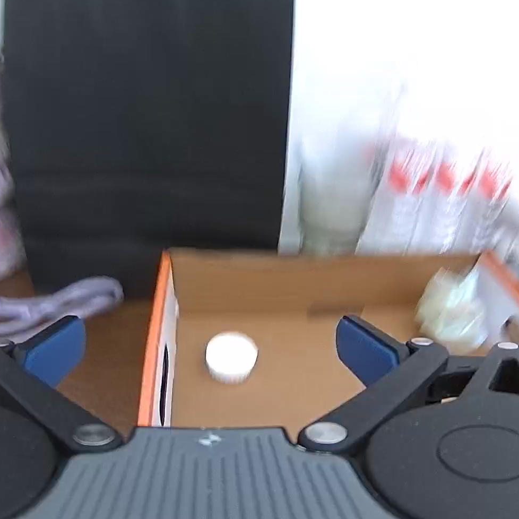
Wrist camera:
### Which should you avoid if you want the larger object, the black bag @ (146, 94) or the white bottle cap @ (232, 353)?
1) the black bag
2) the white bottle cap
2) the white bottle cap

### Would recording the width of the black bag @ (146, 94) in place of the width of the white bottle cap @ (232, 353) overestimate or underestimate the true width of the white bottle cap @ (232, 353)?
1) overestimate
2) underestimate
1) overestimate

